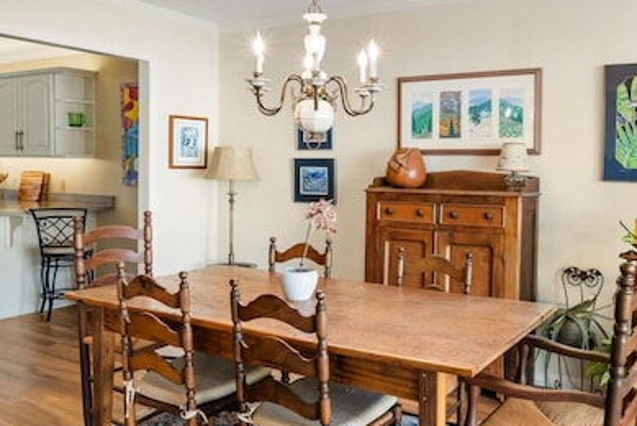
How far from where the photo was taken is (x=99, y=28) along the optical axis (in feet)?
14.2

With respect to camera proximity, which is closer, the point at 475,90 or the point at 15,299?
the point at 475,90

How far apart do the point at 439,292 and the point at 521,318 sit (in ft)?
1.80

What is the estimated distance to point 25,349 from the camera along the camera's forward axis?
186 inches

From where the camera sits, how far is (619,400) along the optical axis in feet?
5.75

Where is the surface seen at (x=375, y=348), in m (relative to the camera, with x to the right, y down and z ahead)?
(0.19, 0.43, 1.98)

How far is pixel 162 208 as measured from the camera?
16.1 feet

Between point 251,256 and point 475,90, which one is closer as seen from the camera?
point 475,90

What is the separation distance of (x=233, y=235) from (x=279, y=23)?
1.74 m

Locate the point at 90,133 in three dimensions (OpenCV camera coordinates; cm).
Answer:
(-214, -77, 618)

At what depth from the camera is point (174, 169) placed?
4.95 m

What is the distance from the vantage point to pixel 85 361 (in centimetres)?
332

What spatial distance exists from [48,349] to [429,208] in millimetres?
2955

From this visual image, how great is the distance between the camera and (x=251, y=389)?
217 centimetres

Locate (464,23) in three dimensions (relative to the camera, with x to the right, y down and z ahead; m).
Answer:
(0.95, -1.23, 3.91)

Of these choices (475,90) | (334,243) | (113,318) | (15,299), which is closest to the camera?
(113,318)

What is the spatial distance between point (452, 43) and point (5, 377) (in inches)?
139

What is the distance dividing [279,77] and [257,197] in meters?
0.96

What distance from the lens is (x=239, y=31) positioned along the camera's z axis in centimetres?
501

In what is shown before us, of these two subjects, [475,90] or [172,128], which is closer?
[475,90]

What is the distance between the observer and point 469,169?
12.9ft

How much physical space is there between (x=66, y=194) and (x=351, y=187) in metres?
3.43

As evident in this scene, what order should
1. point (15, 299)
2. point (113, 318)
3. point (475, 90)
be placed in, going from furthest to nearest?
point (15, 299), point (475, 90), point (113, 318)
